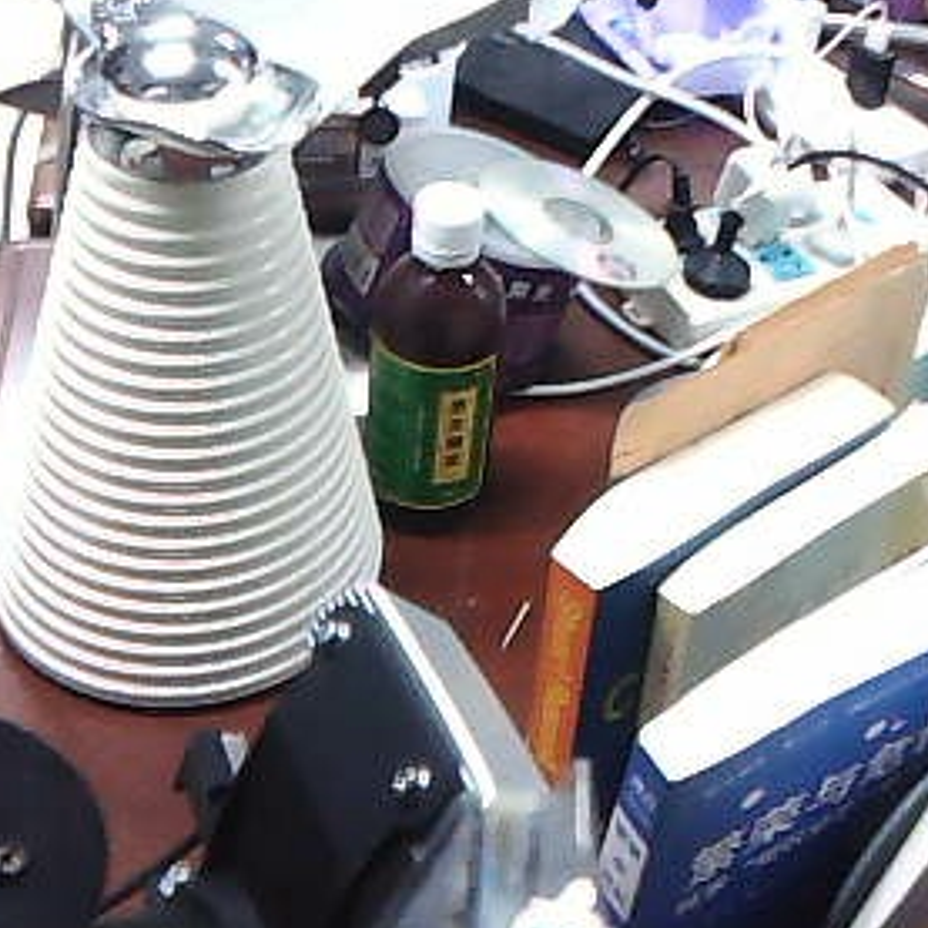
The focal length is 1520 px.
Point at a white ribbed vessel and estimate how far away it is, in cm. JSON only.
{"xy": [199, 504], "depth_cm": 60.6}
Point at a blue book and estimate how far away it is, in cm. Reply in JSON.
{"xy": [758, 788], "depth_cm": 40.2}
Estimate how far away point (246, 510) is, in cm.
61.4
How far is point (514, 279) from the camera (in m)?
0.774
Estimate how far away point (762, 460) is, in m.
0.476
